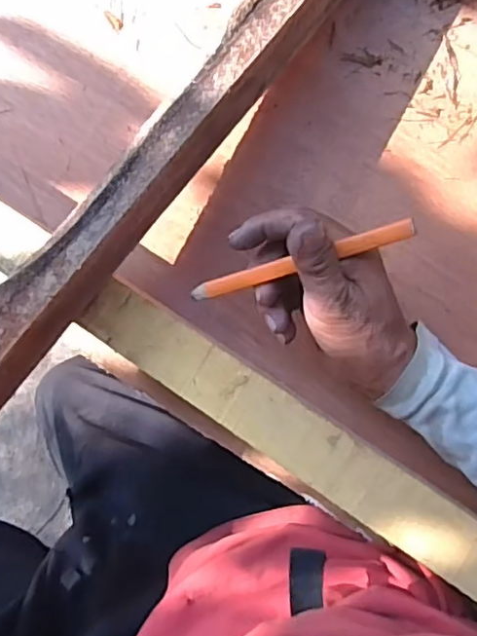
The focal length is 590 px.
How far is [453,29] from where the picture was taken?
0.447 metres

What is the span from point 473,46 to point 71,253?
0.345 metres

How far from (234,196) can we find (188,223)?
0.139ft

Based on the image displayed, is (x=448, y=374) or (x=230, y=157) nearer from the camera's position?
(x=448, y=374)

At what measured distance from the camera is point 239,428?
0.405 m

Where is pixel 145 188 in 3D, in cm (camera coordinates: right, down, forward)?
(-5.9, -8.3, 36.5)

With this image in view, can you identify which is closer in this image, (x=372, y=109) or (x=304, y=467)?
(x=304, y=467)

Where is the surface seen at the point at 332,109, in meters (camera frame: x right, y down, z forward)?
(0.074, -0.167, 0.455)

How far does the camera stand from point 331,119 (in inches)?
17.90

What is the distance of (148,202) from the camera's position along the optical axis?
14.88 inches

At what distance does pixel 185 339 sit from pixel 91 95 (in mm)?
219

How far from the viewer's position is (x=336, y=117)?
0.455 metres

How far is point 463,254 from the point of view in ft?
1.478

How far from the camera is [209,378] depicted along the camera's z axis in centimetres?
40.9

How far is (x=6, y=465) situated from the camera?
0.764 meters

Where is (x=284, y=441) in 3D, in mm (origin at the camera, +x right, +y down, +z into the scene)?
(31, 83, 404)

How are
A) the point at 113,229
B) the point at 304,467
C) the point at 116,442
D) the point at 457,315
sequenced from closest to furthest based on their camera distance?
the point at 113,229 → the point at 304,467 → the point at 457,315 → the point at 116,442

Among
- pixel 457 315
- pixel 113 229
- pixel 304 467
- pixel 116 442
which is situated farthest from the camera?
pixel 116 442

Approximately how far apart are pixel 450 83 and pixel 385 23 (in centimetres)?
7.0

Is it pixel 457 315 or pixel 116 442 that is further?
pixel 116 442

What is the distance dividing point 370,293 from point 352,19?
0.250m

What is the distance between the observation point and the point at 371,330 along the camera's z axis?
35.0 cm

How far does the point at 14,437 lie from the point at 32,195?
40.5 centimetres
